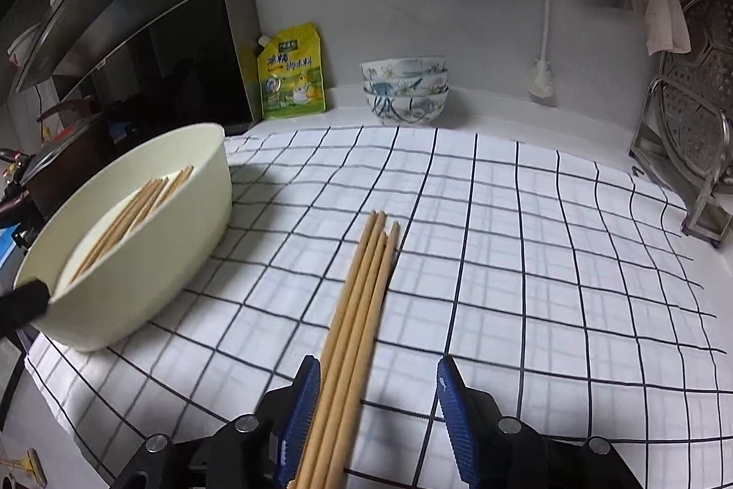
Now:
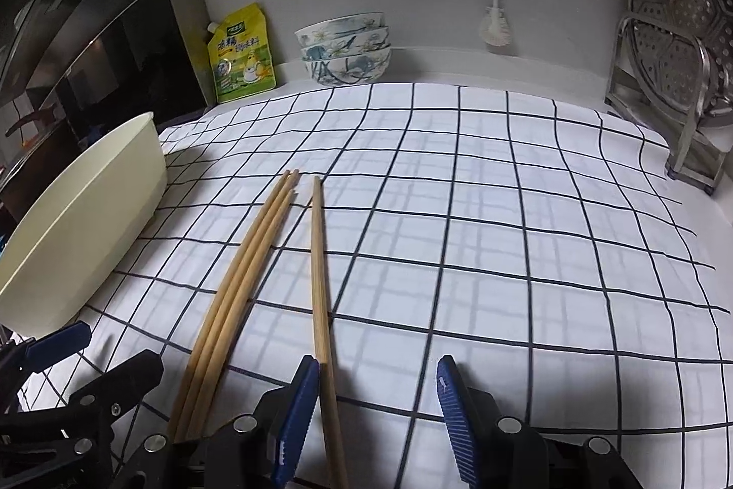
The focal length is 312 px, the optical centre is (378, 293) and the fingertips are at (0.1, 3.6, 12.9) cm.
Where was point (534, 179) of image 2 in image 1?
[582, 240]
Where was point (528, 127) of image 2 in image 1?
[572, 187]
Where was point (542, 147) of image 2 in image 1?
[586, 207]
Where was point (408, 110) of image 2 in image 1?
[471, 159]
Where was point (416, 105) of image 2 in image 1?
[478, 155]
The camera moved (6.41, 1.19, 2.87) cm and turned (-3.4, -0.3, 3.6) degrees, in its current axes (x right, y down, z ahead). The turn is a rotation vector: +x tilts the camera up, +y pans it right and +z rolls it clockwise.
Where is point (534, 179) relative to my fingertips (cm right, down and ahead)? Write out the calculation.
In image 1: (582, 240)
Lens distortion: too large to triangulate
Estimated depth ≈ 19.9 cm
Right of the camera ≈ 11.6 cm
Down from the camera ≈ -8.5 cm
Offset = (right, down, depth) - fingertips = (11.6, -8.5, 19.9) - (0.1, 3.6, 12.9) = (11.5, -12.1, 7.0) cm
Would closing now pinch that exact spot? no
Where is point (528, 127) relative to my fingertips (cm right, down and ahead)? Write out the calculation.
In image 1: (572, 187)
Lens distortion: too large to triangulate
Estimated depth ≈ 23.8 cm
Right of the camera ≈ 14.1 cm
Down from the camera ≈ -15.6 cm
Offset = (right, down, depth) - fingertips = (14.1, -15.6, 23.8) - (0.1, 3.6, 12.9) = (14.0, -19.2, 10.9) cm
Would closing now pinch that exact spot? no
